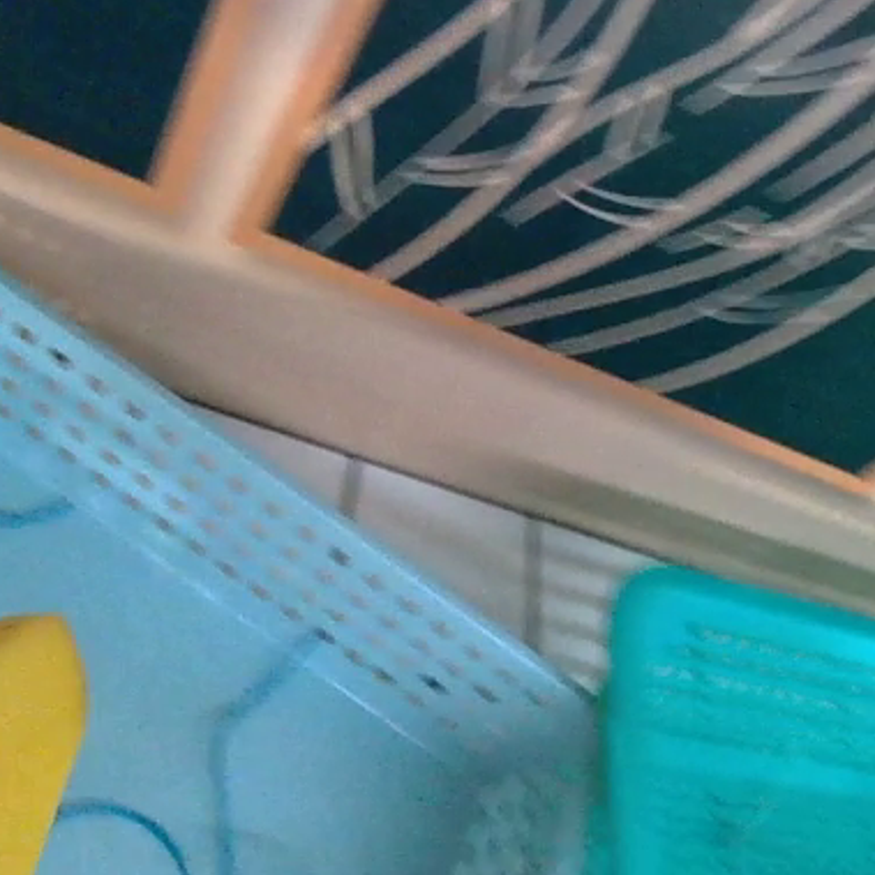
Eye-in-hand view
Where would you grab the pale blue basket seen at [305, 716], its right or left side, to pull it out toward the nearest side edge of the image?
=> left
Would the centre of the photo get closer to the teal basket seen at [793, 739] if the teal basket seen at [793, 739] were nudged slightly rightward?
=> no
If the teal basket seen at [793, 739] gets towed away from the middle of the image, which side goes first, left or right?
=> right
